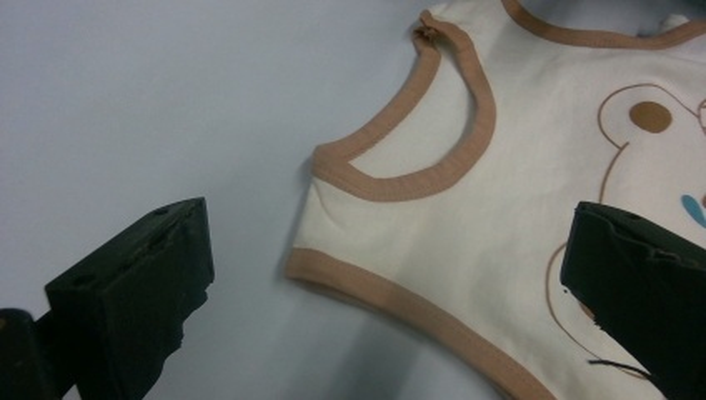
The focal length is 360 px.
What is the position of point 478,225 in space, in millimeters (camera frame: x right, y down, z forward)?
(56, 11, 161)

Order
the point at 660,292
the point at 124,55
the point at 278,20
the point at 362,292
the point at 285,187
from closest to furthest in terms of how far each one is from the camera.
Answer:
1. the point at 660,292
2. the point at 362,292
3. the point at 285,187
4. the point at 124,55
5. the point at 278,20

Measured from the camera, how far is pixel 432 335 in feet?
0.453

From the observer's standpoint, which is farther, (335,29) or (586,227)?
(335,29)

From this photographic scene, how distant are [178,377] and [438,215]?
11.9cm

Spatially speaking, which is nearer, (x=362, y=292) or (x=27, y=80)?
(x=362, y=292)

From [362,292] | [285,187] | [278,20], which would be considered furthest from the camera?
[278,20]

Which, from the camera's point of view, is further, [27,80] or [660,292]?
[27,80]

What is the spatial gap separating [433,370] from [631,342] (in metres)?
0.075

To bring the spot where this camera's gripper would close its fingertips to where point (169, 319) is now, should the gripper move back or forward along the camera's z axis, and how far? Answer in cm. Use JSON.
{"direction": "back", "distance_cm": 4.0}

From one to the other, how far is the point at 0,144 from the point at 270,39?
0.134 meters

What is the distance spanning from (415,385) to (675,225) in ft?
0.480

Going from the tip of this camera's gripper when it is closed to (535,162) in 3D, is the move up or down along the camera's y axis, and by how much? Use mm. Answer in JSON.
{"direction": "up", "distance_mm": 26}

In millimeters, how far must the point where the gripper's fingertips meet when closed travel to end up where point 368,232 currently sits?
42

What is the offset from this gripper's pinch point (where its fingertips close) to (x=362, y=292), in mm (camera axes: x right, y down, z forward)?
(-6, 28, 28)

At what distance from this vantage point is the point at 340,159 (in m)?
0.170

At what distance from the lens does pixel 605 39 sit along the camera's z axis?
0.222m

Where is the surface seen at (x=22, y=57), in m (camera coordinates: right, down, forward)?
(-0.165, -0.071, 0.180)

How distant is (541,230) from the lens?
162 mm

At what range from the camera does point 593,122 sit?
0.637 ft

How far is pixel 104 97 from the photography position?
0.174 meters

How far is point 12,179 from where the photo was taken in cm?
15.3

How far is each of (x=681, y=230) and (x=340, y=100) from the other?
175 mm

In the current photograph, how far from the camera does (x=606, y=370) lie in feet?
0.454

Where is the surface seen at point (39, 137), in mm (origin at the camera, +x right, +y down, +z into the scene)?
(-142, -28, 162)

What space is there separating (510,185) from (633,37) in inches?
5.75

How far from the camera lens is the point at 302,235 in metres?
0.152
